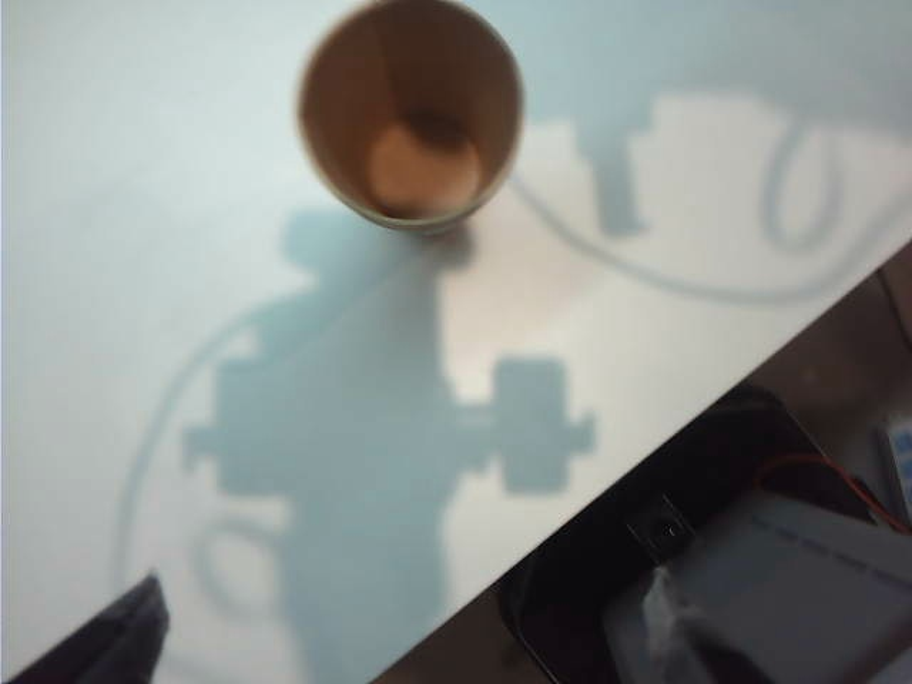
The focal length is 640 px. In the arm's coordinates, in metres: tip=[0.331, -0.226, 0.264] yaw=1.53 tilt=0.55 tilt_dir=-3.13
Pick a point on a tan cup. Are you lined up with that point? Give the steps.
Tan cup: pixel (409, 103)
Spot straight below the gripper: (460, 440)
Gap right in the picture ≈ -0.024 m
Gap up in the picture ≈ 0.150 m
Picture right, in the arm's axes = (cos(yaw), sin(yaw)) = (cos(1.53), sin(1.53)) = (0.041, 0.999)
Picture up, in the arm's axes = (-sin(yaw), cos(yaw)) = (-0.999, 0.041)
Move = gap right × picture right + gap up × picture up = -0.024 × (0.041, 0.999) + 0.150 × (-0.999, 0.041) = (-0.151, -0.018) m
New position = tip + move = (0.331, -0.226) + (-0.151, -0.018) = (0.180, -0.244) m
Distance to move = √((-0.151)² + (-0.018)²) = 0.152 m
Lined up (within 0.02 m)? 0.152 ≥ 0.02, so no
